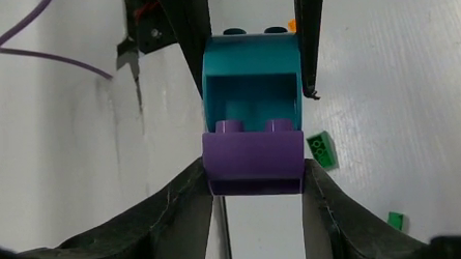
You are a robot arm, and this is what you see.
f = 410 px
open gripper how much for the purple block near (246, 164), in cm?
Probably around 3.0 centimeters.
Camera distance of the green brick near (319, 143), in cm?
Maybe 37.7 centimeters.
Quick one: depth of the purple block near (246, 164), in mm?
Roughly 125 millimeters from the viewpoint.
